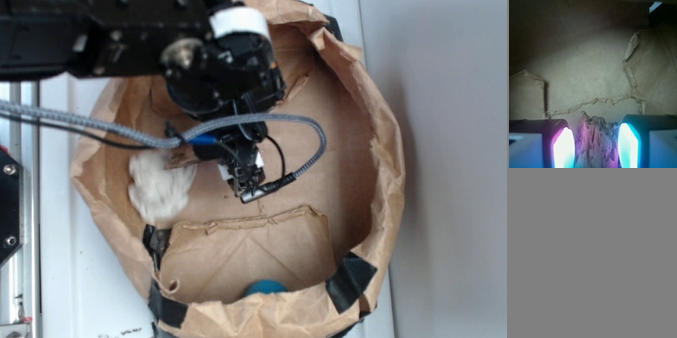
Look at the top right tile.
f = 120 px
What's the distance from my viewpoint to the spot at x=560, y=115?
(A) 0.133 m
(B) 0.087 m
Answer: (A) 0.133 m
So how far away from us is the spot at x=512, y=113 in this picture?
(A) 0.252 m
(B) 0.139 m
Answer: (B) 0.139 m
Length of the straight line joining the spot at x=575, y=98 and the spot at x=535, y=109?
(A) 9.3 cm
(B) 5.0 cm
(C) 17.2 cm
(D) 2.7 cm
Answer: (B) 5.0 cm
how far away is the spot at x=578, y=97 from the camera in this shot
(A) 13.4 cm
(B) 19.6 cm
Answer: (A) 13.4 cm
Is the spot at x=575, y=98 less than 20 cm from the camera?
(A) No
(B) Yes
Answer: (B) Yes
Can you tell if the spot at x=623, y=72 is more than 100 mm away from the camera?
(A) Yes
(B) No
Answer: (A) Yes
